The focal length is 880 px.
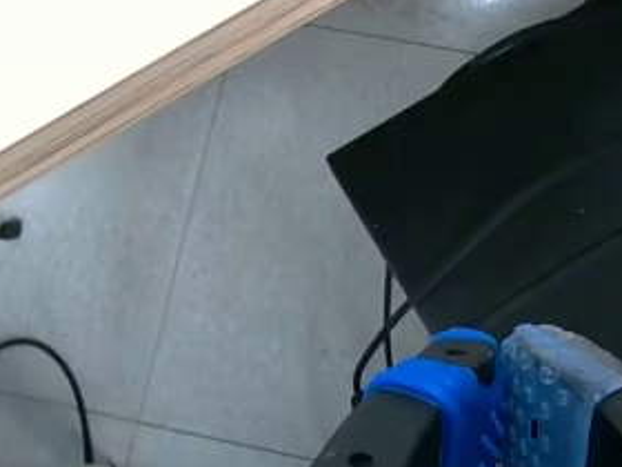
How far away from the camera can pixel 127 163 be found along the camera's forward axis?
1.01 meters

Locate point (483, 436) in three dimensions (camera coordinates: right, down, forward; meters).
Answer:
(0.023, 0.027, 0.112)

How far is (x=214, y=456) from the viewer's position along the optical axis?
3.047 feet

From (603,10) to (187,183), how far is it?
648 mm

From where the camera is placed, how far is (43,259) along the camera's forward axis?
1006 millimetres

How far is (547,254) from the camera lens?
0.39m

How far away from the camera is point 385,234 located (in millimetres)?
409

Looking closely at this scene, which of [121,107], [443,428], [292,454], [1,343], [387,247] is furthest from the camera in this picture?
[1,343]

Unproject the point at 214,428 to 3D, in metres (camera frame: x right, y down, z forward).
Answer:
(-0.101, 0.208, 0.936)

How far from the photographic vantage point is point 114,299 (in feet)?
3.23

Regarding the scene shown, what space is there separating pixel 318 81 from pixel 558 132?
619 millimetres

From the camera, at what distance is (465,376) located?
0.11 metres

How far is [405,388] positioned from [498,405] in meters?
0.02

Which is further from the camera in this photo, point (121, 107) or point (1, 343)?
point (1, 343)

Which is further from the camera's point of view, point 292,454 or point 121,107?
point 292,454

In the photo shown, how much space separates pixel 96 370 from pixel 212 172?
0.25 meters

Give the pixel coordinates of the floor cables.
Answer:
(87,450)

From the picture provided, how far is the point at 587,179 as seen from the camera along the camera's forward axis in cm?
39.5
